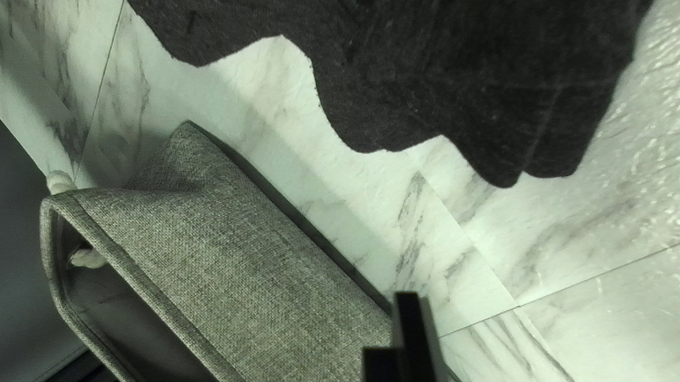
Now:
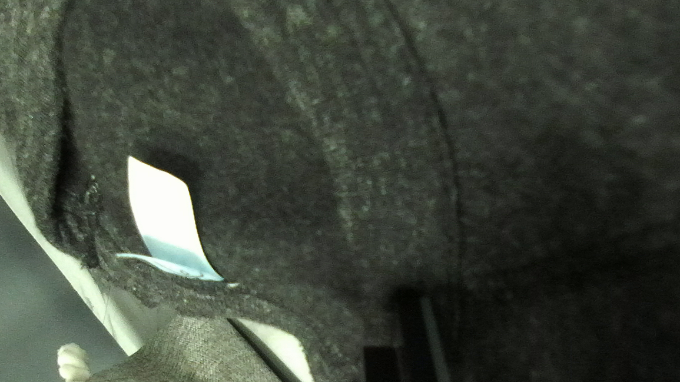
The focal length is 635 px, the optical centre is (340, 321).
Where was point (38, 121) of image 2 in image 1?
out of view
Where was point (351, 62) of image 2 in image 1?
out of view
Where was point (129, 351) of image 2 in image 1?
hidden
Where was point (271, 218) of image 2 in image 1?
out of view
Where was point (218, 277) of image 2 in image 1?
out of view
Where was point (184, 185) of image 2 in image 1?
out of view
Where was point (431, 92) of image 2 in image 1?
out of view
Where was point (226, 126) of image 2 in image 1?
out of view
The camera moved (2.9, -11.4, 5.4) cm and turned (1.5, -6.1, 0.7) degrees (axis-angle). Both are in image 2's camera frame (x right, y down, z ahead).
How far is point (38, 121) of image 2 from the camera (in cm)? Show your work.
In image 1: out of view, so can't triangulate
Depth ≈ 18.7 cm
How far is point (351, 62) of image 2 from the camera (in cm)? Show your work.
In image 1: out of view, so can't triangulate
Depth ≈ 11.5 cm
